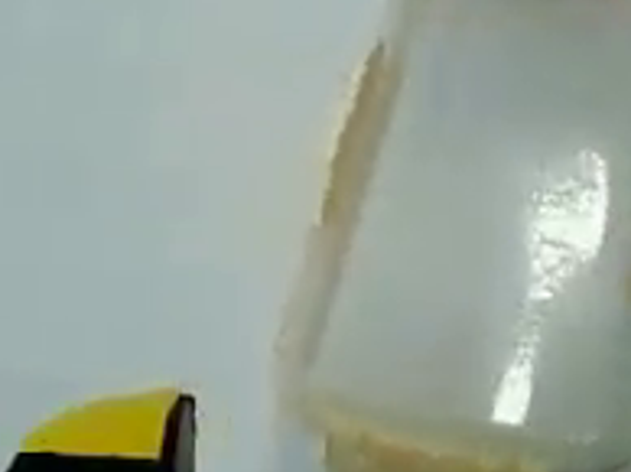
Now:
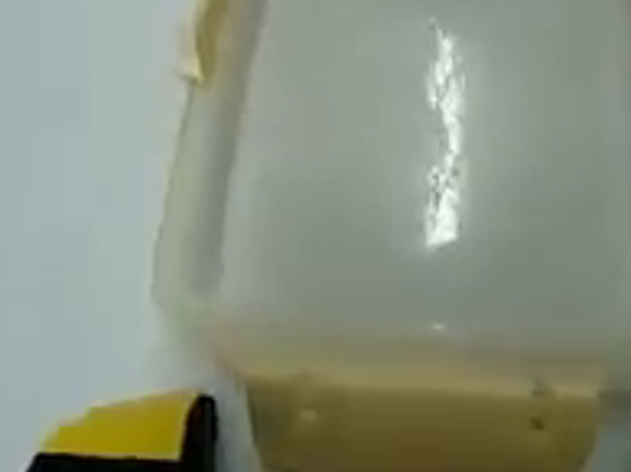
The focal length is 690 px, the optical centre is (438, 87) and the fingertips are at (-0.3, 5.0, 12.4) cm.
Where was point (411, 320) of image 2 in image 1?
[440, 406]
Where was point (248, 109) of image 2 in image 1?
[354, 246]
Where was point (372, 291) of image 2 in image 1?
[420, 382]
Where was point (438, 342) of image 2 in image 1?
[456, 423]
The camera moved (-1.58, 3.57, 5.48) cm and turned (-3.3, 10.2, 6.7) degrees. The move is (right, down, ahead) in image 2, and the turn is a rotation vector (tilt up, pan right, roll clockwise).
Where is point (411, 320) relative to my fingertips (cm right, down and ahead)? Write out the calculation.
Match in image 1: (440, 406)
Lens distortion: too large to triangulate
Depth by eye ≈ 13.1 cm
Right of the camera ≈ -0.5 cm
Down from the camera ≈ 4.6 cm
Offset = (right, down, depth) − fingertips = (-0.5, 4.6, 13.1) − (-0.3, 5.0, 12.4) = (-0.2, -0.4, 0.7) cm
Would the fingertips close on that exact spot? maybe
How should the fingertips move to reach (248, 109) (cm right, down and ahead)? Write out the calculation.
Match in image 1: (354, 246)
Lens distortion: small
Without the rotation = (354, 246) rotated by (3.3, -10.2, -6.7) degrees = (245, 226)
Shift in y = 226 − 109 = 117 px
Pixels from centre = 226 − 87 = 139 px
Depth = (focal length × move down − pixels from centre × move ahead) ÷ shift = (690 × 3.57 − 139 × 5.48) ÷ 117 = (2463.3 − 761.72) ÷ 117 = 1701.58 ÷ 117 = 14.5 cm
Right of the camera = (x − centre x) × depth ÷ focal length = (248 − 438) × 14.5 ÷ 690 = -4.0 cm
Down from the camera = (y − centre y) × depth ÷ focal length = (109 − 87) × 14.5 ÷ 690 = 0.5 cm
Offset = (right, down, depth) − fingertips = (-4.0, 0.5, 14.5) − (-0.3, 5.0, 12.4) = (-3.7, -4.5, 2.1) cm
Would the fingertips close on that exact spot? no
